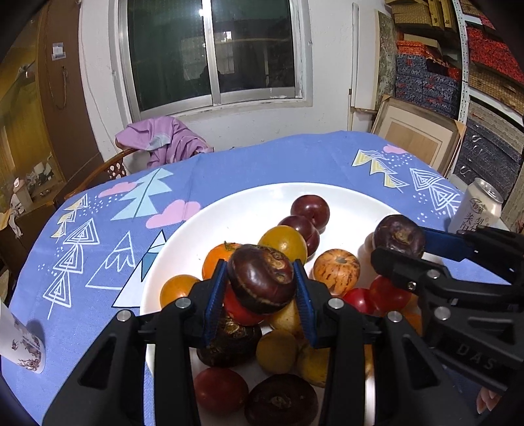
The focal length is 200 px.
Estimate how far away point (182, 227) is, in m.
0.182
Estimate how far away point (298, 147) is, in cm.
38.4
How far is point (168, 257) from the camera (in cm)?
15.9
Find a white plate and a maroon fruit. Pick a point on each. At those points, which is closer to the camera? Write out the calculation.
White plate: at (239, 218), depth ≈ 21.4 cm
Maroon fruit: at (301, 223), depth ≈ 16.4 cm
Depths: 16.4 < 21.4
Answer: maroon fruit
